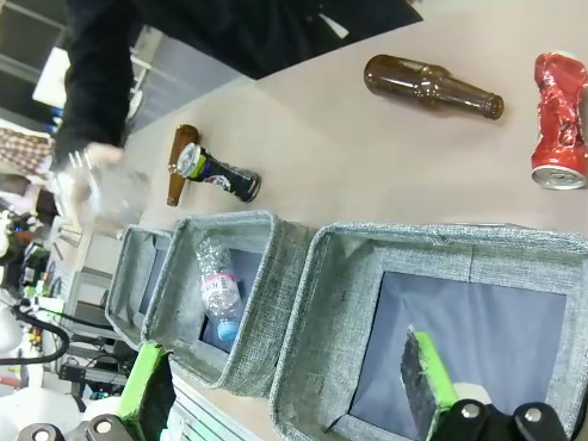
Tell me the distance from the viewpoint to the point at x=567, y=293. -> 30cm
dist the point at x=567, y=293 to the point at x=233, y=417? -> 48cm
How far into the scene is the point at x=285, y=41, counting from the camera? -> 80cm
Find the distance between the point at x=506, y=126 and the camera. -> 40cm
What depth would a depth sensor at the camera report for the point at x=59, y=279? -> 232cm
Please tell me the depth of the point at x=37, y=436 as seen from the camera. -> 8cm
I'd like the distance from the camera to the point at x=233, y=417. -> 59cm
In the actual world, the point at x=59, y=279 is how far from the point at x=285, y=41? -> 218cm
